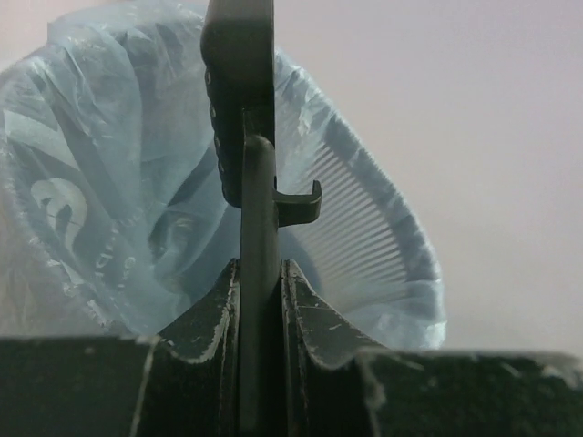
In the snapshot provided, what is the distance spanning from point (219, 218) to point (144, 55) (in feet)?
0.537

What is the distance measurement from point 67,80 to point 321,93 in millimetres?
189

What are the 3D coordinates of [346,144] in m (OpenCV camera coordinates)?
(0.042, -0.058, 0.311)

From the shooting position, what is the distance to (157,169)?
0.282 m

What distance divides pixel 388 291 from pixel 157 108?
0.208 m

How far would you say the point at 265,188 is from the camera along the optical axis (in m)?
0.136

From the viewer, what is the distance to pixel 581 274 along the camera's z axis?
66.4 centimetres

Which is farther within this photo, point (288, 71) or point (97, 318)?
point (288, 71)

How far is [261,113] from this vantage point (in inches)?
5.83

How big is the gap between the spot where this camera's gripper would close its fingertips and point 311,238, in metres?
0.201

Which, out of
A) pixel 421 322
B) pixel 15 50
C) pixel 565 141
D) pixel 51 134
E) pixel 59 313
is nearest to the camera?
pixel 59 313

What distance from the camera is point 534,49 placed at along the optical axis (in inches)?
20.46

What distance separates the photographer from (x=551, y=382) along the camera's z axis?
3.5cm

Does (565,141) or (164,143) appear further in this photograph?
(565,141)

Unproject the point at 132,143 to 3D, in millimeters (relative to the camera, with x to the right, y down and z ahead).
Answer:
(-86, -40, 205)

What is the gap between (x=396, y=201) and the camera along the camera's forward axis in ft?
1.031

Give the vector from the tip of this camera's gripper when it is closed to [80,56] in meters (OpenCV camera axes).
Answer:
(-0.079, -0.088, 0.012)

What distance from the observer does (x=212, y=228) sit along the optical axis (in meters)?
0.342

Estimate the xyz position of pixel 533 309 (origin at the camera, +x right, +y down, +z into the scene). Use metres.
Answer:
(0.429, 0.162, 0.728)

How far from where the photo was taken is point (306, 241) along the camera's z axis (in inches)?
13.79

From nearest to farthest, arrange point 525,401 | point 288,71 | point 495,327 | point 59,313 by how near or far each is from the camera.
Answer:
point 525,401 → point 59,313 → point 288,71 → point 495,327

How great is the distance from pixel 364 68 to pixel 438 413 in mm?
615

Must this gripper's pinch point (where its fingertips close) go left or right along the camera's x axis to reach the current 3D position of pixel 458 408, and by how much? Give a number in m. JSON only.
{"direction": "right", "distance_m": 0.025}

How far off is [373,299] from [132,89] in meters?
0.222

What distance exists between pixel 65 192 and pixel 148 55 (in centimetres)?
9.0

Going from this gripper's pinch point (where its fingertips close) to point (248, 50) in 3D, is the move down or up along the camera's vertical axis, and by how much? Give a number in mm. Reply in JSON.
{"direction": "up", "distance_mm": 78}

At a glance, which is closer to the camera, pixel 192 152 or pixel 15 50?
pixel 192 152
